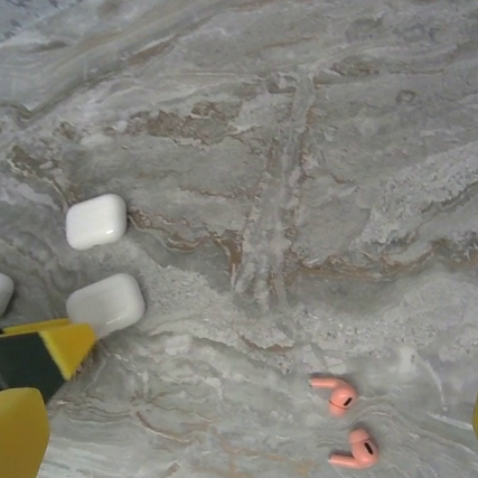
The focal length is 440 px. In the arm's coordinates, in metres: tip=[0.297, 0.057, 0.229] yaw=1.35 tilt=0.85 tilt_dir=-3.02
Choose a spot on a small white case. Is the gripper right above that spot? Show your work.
Small white case: pixel (95, 222)
Spot straight below the gripper: (379, 397)
Error right in the image: about -0.222 m
Error up in the image: about 0.149 m
Image right, in the arm's axes = (cos(yaw), sin(yaw)) = (cos(1.35), sin(1.35)) = (0.219, 0.976)
Image up, in the arm's axes = (-sin(yaw), cos(yaw)) = (-0.976, 0.219)
Move = error right * image right + error up * image up = -0.222 * (0.219, 0.976) + 0.149 * (-0.976, 0.219) = (-0.194, -0.184) m
Goal = tip + move = (0.297, 0.057) + (-0.194, -0.184) = (0.103, -0.127) m
Length of the move = sqrt((-0.194)^2 + (-0.184)^2) = 0.267 m
Lined up (within 0.02 m)? 0.267 >= 0.02, so no
